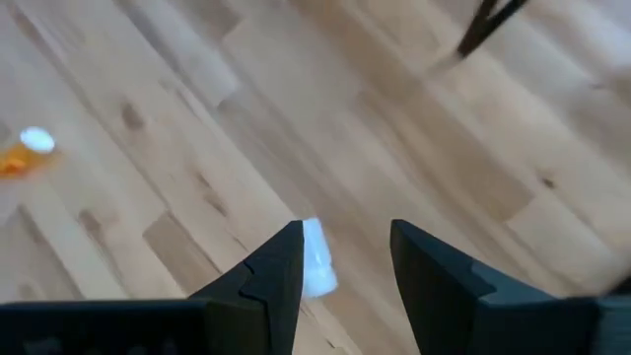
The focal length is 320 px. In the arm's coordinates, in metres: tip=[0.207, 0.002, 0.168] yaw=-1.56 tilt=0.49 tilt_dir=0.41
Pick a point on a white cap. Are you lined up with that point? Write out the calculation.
White cap: pixel (35, 138)
Going straight down, the gripper lands at: (375, 217)
Error right in the image ≈ -0.341 m
Error up in the image ≈ 0.078 m
Image right, in the arm's axes = (cos(yaw), sin(yaw)) = (cos(-1.56), sin(-1.56)) = (0.011, -1.000)
Image up, in the arm's axes = (-sin(yaw), cos(yaw)) = (1.000, 0.011)
Move = error right × image right + error up × image up = -0.341 × (0.011, -1.000) + 0.078 × (1.000, 0.011) = (0.074, 0.342) m
New position = tip + move = (0.207, 0.002) + (0.074, 0.342) = (0.281, 0.344) m
Length of the move = √(0.074² + 0.342²) = 0.350 m
Lined up (within 0.02 m)? 0.350 ≥ 0.02, so no
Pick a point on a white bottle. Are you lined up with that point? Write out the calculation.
White bottle: pixel (318, 277)
Going straight down, the gripper lands at: (375, 217)
Error right in the image ≈ -0.046 m
Error up in the image ≈ -0.050 m
Image right, in the arm's axes = (cos(yaw), sin(yaw)) = (cos(-1.56), sin(-1.56)) = (0.011, -1.000)
Image up, in the arm's axes = (-sin(yaw), cos(yaw)) = (1.000, 0.011)
Move = error right × image right + error up × image up = -0.046 × (0.011, -1.000) + (-0.050) × (1.000, 0.011) = (-0.051, 0.045) m
New position = tip + move = (0.207, 0.002) + (-0.051, 0.045) = (0.156, 0.047) m
Length of the move = √((-0.051)² + 0.045²) = 0.068 m
Lined up (within 0.02 m)? 0.068 ≥ 0.02, so no
